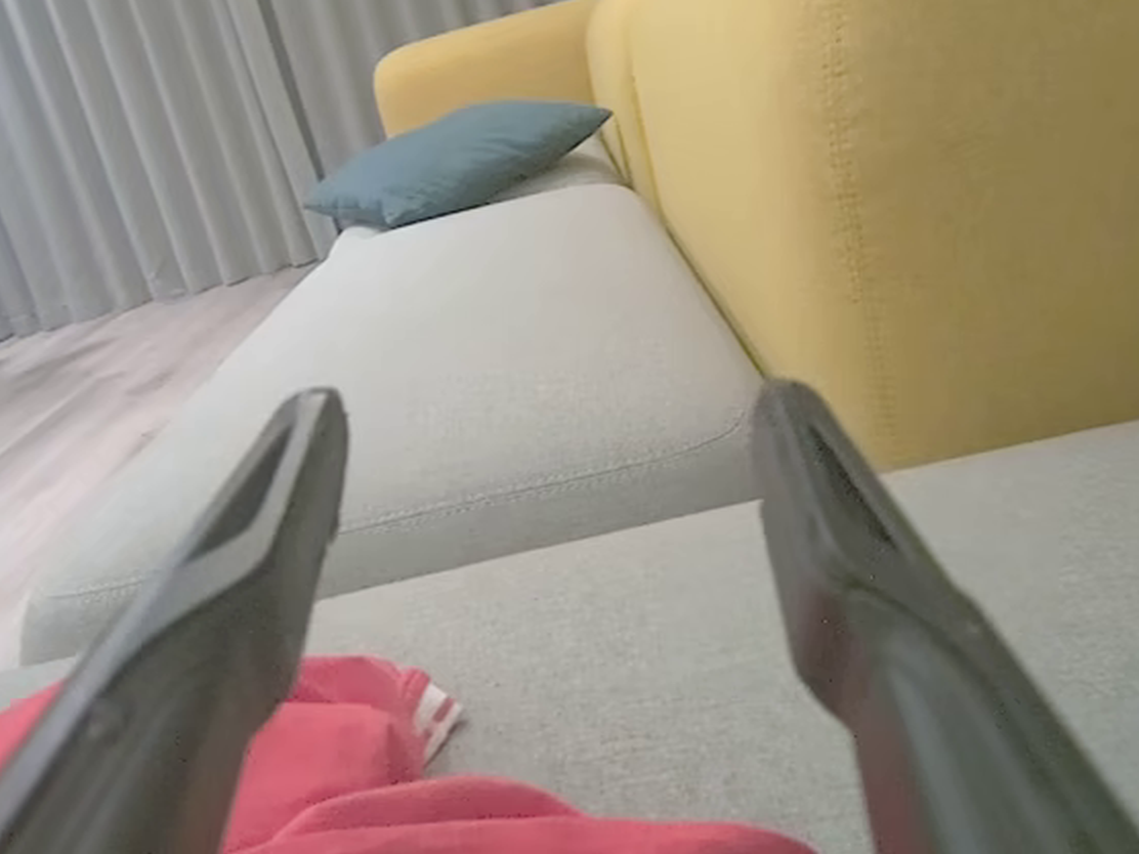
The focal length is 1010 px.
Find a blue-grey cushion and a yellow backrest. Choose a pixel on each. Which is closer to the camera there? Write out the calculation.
Blue-grey cushion: at (447, 166), depth ≈ 174.1 cm
Yellow backrest: at (976, 78), depth ≈ 51.2 cm
Depths: 51.2 < 174.1
Closer to the camera: yellow backrest
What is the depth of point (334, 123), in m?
3.803
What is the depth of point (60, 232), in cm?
388.9
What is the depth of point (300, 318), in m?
1.171
